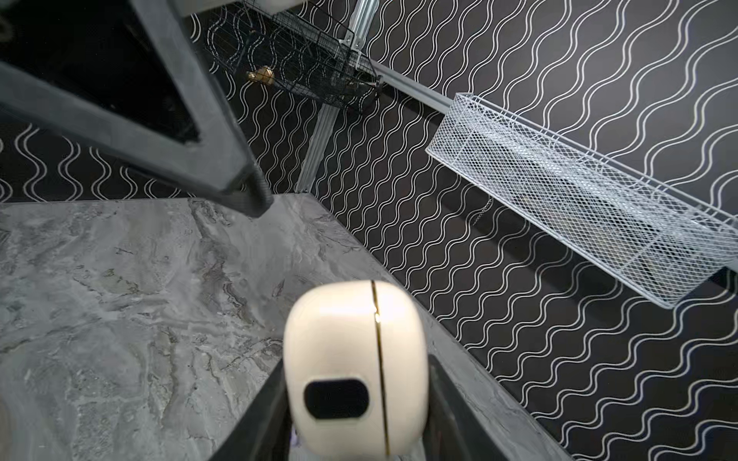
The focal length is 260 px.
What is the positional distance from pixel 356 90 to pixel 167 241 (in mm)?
533

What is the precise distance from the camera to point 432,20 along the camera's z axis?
59.5cm

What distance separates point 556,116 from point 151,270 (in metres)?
0.741

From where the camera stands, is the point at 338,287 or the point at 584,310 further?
the point at 584,310

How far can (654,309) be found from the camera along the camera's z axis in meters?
0.420

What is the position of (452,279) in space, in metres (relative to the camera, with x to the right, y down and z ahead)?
(0.234, 0.125, 0.620)

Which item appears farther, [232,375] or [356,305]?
[232,375]

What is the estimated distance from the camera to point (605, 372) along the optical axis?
1.515ft

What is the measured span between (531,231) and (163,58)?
1.983 ft

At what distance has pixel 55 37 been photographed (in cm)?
7.5

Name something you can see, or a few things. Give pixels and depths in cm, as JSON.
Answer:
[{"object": "cream charging case", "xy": [339, 339], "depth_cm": 7.1}]

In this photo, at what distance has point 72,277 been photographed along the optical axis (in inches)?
13.68

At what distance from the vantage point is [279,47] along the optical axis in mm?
584

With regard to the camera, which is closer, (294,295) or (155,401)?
(155,401)

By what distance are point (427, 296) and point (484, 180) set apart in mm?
337

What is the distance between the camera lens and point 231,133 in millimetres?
82

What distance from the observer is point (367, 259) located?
0.687 m

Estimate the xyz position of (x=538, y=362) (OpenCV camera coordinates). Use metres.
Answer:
(0.373, 0.265, 0.523)
